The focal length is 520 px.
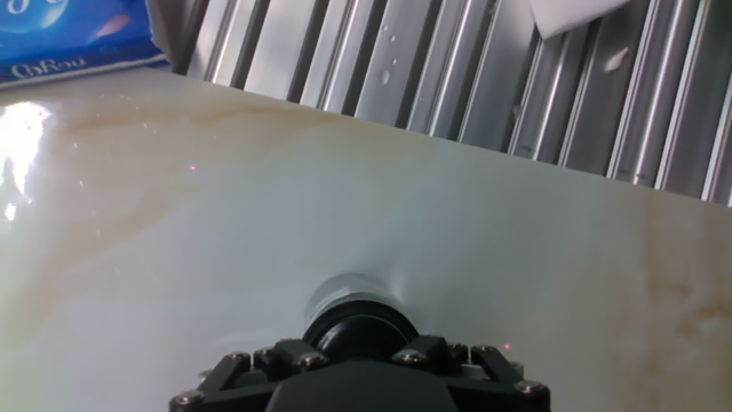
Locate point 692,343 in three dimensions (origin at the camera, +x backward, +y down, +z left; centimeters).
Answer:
(-39.2, 10.8, -24.4)

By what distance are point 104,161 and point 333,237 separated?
0.16 m

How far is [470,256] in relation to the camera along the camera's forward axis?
1.238 ft

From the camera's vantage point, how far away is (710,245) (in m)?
0.40

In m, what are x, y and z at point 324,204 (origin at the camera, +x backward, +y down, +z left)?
(-0.368, 0.002, 0.032)

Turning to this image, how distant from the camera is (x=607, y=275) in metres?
0.39

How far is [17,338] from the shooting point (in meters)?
0.34

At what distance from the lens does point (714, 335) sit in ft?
1.29

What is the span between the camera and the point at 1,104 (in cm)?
34.8

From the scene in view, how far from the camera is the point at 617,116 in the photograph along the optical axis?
0.40m

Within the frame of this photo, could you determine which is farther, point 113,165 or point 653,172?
point 653,172

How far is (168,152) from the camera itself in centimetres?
35.8

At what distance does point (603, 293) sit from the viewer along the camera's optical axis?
0.39 m

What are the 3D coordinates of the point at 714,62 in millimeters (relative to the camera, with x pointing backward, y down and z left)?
(-406, -109, -270)

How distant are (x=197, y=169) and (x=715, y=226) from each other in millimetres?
390

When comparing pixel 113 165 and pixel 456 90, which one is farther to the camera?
pixel 456 90

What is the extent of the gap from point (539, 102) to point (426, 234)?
0.13 m

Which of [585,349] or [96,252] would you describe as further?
[585,349]

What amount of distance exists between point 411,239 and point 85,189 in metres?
0.23

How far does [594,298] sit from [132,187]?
34.1 cm

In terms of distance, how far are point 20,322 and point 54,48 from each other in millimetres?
180
